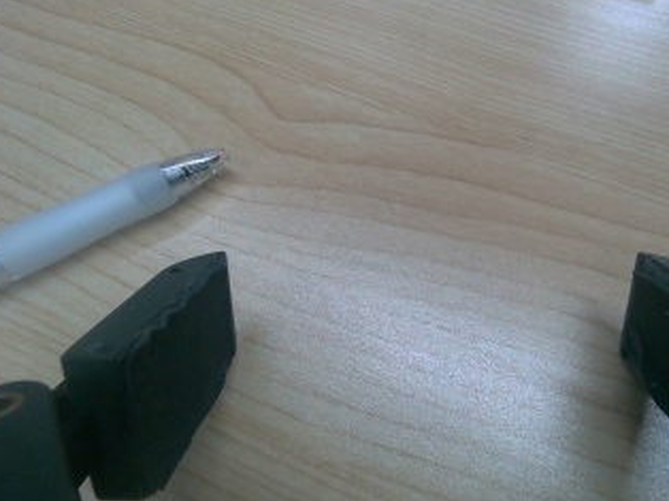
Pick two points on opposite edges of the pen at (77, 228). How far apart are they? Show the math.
Actual span ~ 1.1 cm
Opposite edges: (66, 204), (86, 246)
Span in pixels = sqrt((86 - 66)**2 + (246 - 204)**2) = 47 px
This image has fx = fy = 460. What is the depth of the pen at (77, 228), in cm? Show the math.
Distance = focal length * actual span / span in pixels = 460 * 1.1 / 47 = 10.8 cm
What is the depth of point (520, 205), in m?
0.118
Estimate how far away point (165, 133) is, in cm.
13.0
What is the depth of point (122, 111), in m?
0.134
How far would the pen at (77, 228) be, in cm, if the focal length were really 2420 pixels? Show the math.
Distance = focal length * actual span / span in pixels = 2420 * 1.1 / 47 = 56.6 cm
